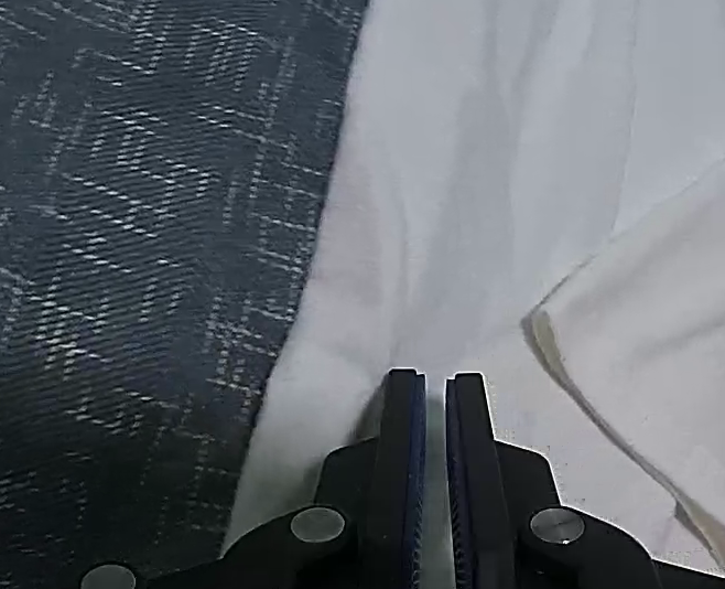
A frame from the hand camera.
Q: From where this photo was taken, how far away is the point at [625, 31]?
A: 17.8 centimeters
Q: What's the depth of the point at [705, 427] in this frame?
A: 14.3 centimeters
Q: Can you tell how much farther the camera is from the point at [490, 100] than from the point at [165, 234]?
A: 3.6 centimeters
Q: camera to the point at [122, 177] distance pls
A: 10.6 centimeters
